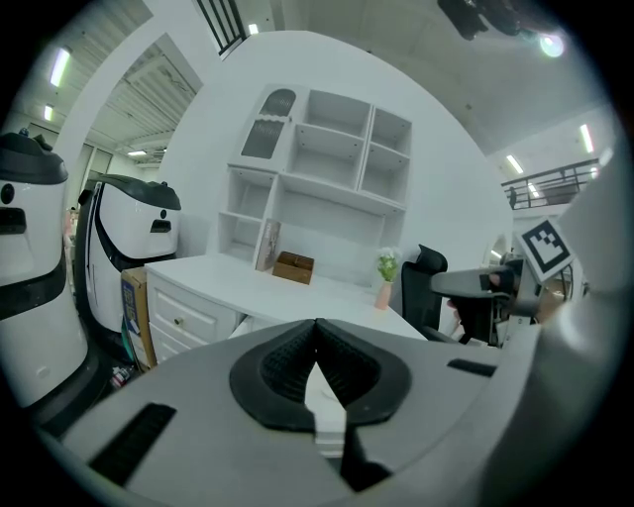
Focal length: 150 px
The scene depth at the spot at <345, 162> is 36.0 in.
In this photo, of the spot at <306, 149> and the spot at <407, 196>, the one closer to the camera is the spot at <407, 196>.
Relative to the camera, the spot at <202, 183> sits at a depth of 34.9 in.
